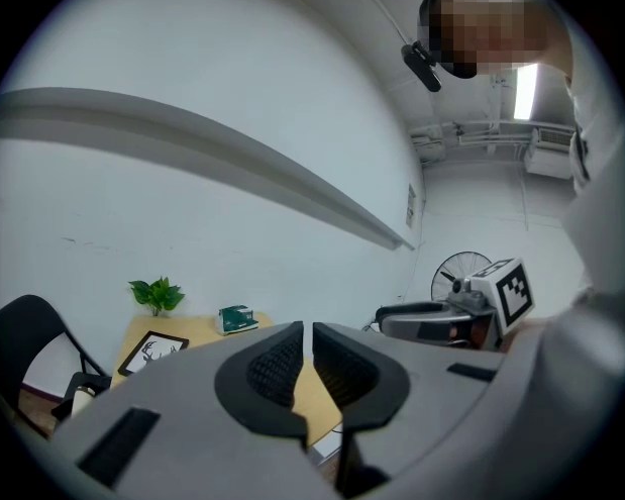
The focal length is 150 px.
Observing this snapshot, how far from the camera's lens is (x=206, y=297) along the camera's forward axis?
589mm

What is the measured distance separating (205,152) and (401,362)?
800 mm

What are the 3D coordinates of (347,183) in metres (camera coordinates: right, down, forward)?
(0.217, -0.408, 0.875)

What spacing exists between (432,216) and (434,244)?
1.719 feet

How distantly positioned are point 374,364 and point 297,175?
2.725 feet

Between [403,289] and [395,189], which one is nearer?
[395,189]

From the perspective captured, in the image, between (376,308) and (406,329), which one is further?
(376,308)

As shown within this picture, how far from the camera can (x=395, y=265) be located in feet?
7.14

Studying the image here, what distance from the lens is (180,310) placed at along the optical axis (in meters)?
0.51

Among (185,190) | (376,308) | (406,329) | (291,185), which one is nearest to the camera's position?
(406,329)

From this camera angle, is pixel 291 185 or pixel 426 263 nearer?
pixel 291 185

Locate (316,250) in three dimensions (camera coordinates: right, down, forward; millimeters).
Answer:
(27, 0, 1008)

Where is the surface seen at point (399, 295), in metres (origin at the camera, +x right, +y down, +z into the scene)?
(1.539, 0.811, 2.444)

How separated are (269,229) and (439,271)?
178.0cm

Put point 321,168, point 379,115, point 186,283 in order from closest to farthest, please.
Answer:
1. point 186,283
2. point 321,168
3. point 379,115

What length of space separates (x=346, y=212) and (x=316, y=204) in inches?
13.05

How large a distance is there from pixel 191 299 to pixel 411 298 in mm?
2878

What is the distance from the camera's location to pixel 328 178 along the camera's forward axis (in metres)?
0.76

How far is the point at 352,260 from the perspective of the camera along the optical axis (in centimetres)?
133.4

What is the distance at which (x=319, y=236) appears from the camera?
1012 mm

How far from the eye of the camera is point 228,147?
0.55 metres

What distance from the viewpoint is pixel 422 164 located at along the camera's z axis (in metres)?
2.39

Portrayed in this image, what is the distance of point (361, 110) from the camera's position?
0.91 m
